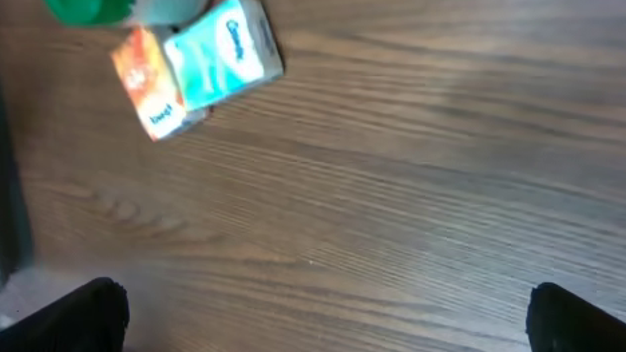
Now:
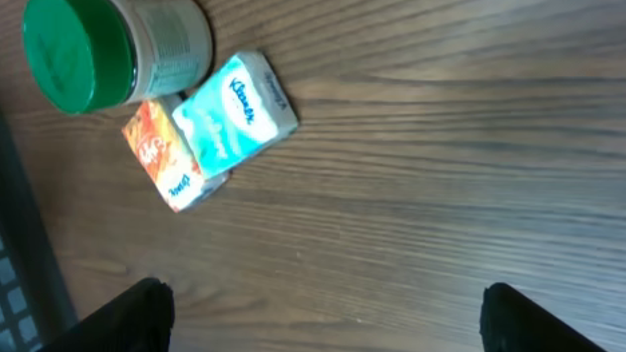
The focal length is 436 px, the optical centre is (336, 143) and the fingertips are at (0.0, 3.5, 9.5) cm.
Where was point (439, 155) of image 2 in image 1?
[408, 116]
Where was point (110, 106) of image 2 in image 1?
[108, 23]
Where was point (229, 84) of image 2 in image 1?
[224, 23]
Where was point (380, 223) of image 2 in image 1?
[344, 172]
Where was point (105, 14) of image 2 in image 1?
out of view
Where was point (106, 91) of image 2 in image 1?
[108, 8]
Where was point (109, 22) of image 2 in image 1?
out of view
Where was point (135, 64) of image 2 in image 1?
out of view
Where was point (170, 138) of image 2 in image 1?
[158, 67]
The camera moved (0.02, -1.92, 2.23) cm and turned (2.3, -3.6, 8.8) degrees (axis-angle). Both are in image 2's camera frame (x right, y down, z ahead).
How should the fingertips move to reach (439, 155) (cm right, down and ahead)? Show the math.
Match in image 1: (408, 116)
Lens distortion: small
With the camera's turn undone = (408, 116) rotated by (-2.3, 3.6, -8.8) degrees = (432, 120)
Shift in y = 120 − 155 = -35 px
Pixels from centre = 120 − 143 = -23 px
Depth = (focal length × move down − pixels from centre × move ahead) ÷ shift = (436 × (-1.92) − (-23) × 2.23) ÷ (-35) = (-837.12 − (-51.29)) ÷ (-35) = -785.83 ÷ (-35) = 22.5 cm
Right of the camera = (x − centre x) × depth ÷ focal length = (439 − 336) × 22.5 ÷ 436 = 5.3 cm
Down from the camera = (y − centre y) × depth ÷ focal length = (155 − 143) × 22.5 ÷ 436 = 0.6 cm
Offset = (right, down, depth) − fingertips = (5.3, 0.6, 22.5) − (0.0, 3.5, 9.5) = (5.3, -2.9, 13.0) cm
Is that point where the fingertips would close? no
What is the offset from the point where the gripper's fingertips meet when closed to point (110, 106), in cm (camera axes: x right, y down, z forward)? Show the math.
Match in image 1: (108, 23)
Lens distortion: small
With the camera's turn undone = (108, 23) rotated by (-2.3, 3.6, -8.8) degrees = (130, 78)
Shift in y = 78 − 106 = -28 px
Pixels from centre = 78 − 143 = -65 px
Depth = (focal length × move down − pixels from centre × move ahead) ÷ shift = (436 × (-1.92) − (-65) × 2.23) ÷ (-28) = (-837.12 − (-144.95)) ÷ (-28) = -692.17 ÷ (-28) = 24.7 cm
Right of the camera = (x − centre x) × depth ÷ focal length = (110 − 336) × 24.7 ÷ 436 = -12.8 cm
Down from the camera = (y − centre y) × depth ÷ focal length = (106 − 143) × 24.7 ÷ 436 = -2.1 cm
Offset = (right, down, depth) − fingertips = (-12.8, -2.1, 24.7) − (0.0, 3.5, 9.5) = (-12.8, -5.6, 15.2) cm
Is that point where the fingertips would close? no
